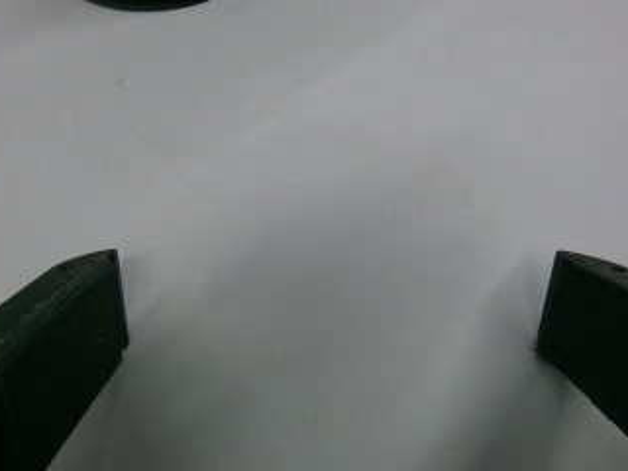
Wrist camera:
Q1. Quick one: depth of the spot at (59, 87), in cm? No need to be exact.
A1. 13

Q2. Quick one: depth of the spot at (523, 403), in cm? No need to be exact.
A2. 10

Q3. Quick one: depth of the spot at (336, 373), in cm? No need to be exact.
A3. 10

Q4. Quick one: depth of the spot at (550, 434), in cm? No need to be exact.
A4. 9

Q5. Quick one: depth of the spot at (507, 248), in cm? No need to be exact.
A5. 11

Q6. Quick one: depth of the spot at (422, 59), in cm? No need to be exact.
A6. 14

